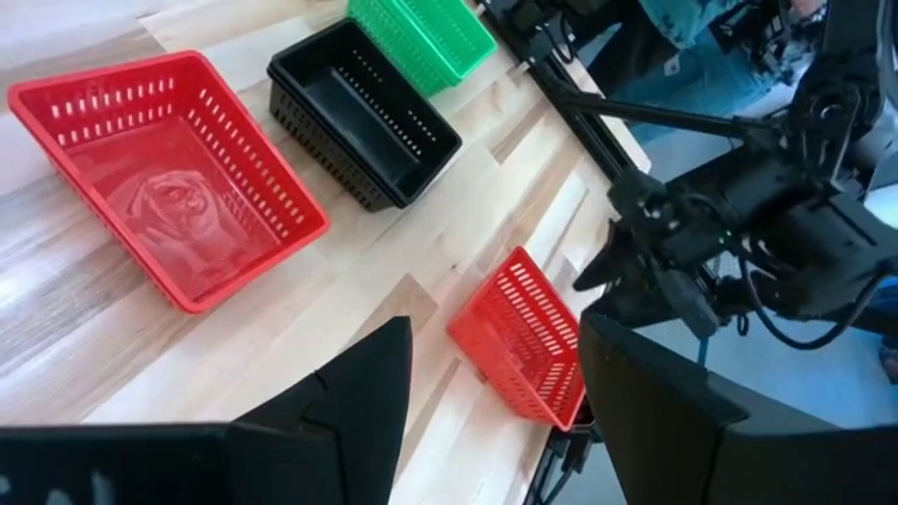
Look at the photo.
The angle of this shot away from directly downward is 44 deg.
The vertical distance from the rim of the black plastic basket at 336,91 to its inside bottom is 56 mm.
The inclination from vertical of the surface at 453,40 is 11 deg.
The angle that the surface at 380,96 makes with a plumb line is 10 deg.
